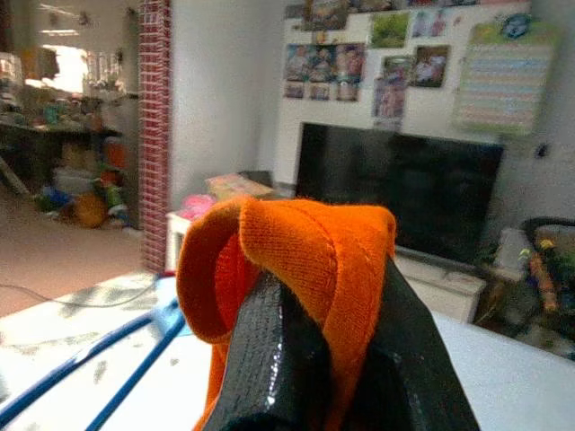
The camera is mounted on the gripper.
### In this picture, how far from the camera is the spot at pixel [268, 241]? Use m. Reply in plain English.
About 0.062 m.

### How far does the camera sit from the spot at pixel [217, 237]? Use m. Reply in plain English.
It's about 0.085 m away.

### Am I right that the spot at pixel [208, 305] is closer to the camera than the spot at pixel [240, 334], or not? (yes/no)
No.

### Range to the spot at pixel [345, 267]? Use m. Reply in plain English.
0.059 m, roughly.

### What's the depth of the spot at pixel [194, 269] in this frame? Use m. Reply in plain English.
Somewhere near 0.086 m.

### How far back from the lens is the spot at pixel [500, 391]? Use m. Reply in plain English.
Approximately 0.504 m.

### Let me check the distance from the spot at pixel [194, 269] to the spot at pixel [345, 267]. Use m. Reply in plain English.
0.042 m

